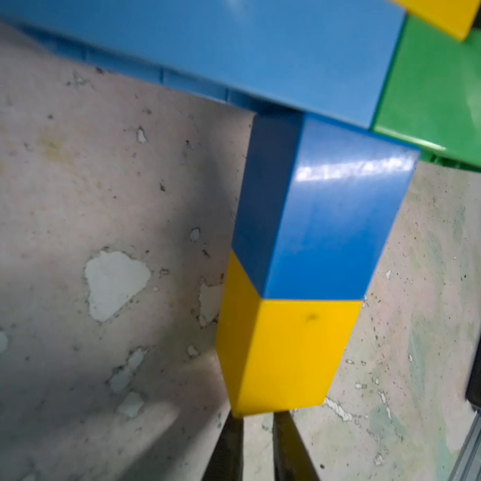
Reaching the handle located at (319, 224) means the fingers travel 0.6 in to the right, 2.6 in up and 0.1 in back.
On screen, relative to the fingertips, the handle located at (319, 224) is higher.
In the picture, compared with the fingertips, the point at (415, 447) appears lower.
